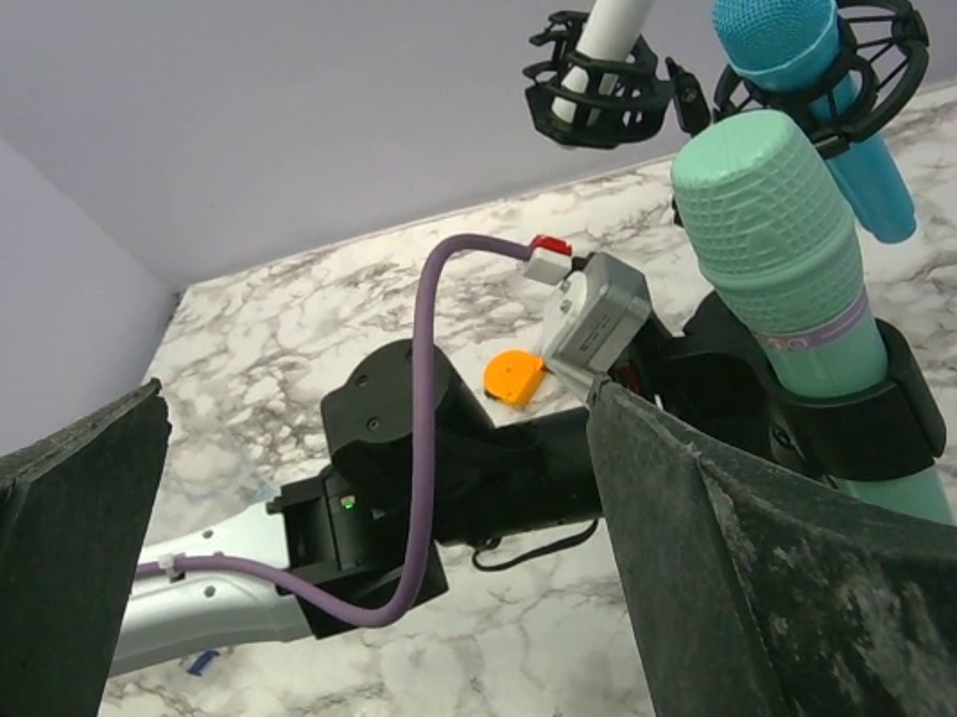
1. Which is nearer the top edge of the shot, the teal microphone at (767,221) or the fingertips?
The teal microphone at (767,221) is closer to the top edge than the fingertips.
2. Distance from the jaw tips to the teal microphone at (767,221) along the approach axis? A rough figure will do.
The teal microphone at (767,221): 6 centimetres.
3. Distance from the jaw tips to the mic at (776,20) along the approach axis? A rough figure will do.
The mic at (776,20): 22 centimetres.
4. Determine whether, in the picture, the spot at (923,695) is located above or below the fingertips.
In the picture, the spot at (923,695) is below the fingertips.
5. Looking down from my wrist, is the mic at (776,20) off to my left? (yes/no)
no
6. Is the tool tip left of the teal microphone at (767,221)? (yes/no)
yes
